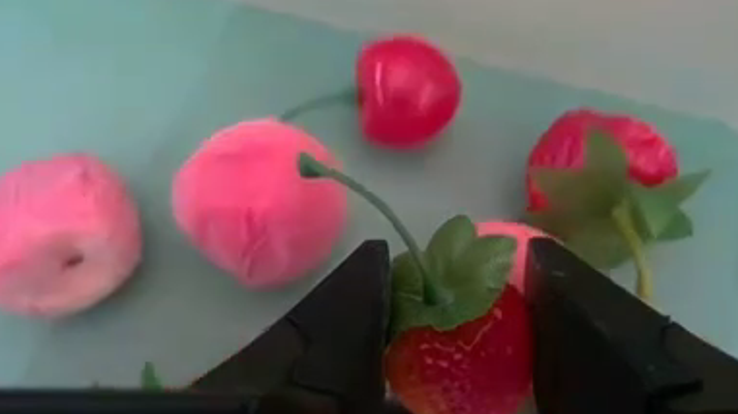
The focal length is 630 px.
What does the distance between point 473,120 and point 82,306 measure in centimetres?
9.8

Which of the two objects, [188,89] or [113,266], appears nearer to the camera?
[113,266]

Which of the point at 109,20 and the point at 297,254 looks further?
the point at 109,20

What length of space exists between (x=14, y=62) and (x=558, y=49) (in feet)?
0.456

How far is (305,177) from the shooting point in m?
0.121

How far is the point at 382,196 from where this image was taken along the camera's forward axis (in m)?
0.150

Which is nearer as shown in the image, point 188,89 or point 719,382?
point 719,382

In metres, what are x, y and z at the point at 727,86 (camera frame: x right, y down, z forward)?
(0.100, -0.034, 0.167)

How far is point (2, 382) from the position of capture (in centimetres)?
13.1

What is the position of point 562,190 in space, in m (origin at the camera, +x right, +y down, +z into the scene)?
(0.040, -0.004, 0.128)

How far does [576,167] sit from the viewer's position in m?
0.128

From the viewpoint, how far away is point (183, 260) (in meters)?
0.142

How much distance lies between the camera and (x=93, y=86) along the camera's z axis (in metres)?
0.153

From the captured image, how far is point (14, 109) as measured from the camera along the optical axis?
150 mm

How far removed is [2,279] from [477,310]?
3.41 inches

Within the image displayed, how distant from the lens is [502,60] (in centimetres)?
16.4

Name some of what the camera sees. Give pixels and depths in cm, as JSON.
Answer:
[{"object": "red cherry", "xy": [409, 89], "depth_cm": 12.9}, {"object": "red strawberry", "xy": [465, 366], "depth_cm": 8.8}]

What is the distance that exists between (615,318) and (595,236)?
0.055m
